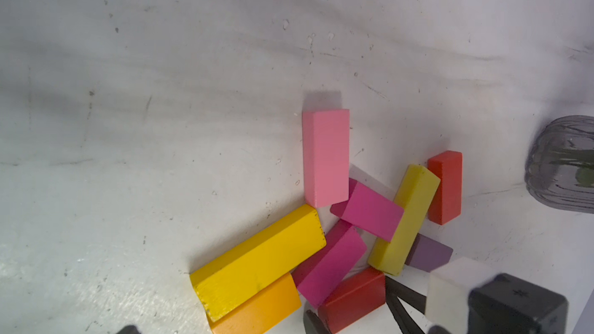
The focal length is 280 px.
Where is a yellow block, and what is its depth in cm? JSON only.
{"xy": [420, 181], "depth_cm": 23.5}
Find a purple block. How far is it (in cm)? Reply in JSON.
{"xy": [429, 255], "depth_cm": 26.2}
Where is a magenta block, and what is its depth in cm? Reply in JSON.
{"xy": [319, 273], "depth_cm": 20.5}
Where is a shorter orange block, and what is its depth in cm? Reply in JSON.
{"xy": [277, 301], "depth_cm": 19.3}
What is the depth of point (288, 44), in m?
0.172
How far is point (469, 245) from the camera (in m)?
0.316
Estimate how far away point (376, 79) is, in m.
0.208
